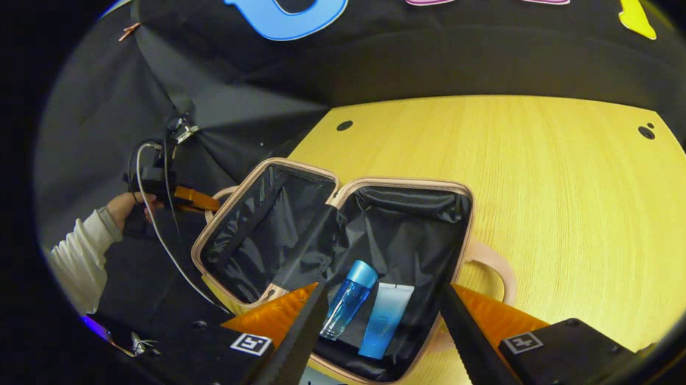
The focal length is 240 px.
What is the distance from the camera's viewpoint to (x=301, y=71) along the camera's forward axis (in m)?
0.634

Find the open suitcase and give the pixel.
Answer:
(340, 239)

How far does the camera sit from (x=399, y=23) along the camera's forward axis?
0.398 meters

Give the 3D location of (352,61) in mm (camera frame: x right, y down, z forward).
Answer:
(12, -406, 555)

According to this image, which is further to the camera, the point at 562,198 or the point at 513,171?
the point at 513,171

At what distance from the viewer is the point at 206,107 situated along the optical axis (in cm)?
69.5

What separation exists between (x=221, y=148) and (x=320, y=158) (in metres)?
0.422

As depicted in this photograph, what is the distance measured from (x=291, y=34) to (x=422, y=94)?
0.432 meters

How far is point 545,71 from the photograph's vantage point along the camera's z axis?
1.092 feet

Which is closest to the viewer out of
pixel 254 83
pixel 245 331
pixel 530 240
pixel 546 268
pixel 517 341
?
pixel 517 341

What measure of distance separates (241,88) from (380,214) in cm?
73.1

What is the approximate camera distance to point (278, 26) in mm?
471

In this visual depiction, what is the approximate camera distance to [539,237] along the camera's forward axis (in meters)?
0.254

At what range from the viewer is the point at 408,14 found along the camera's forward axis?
36.3cm

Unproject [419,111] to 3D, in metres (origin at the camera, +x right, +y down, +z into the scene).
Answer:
(0.207, -0.260, 0.596)

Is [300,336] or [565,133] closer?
[300,336]

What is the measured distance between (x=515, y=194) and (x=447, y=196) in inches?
5.17

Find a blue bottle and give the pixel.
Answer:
(348,298)

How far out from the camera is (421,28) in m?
0.390
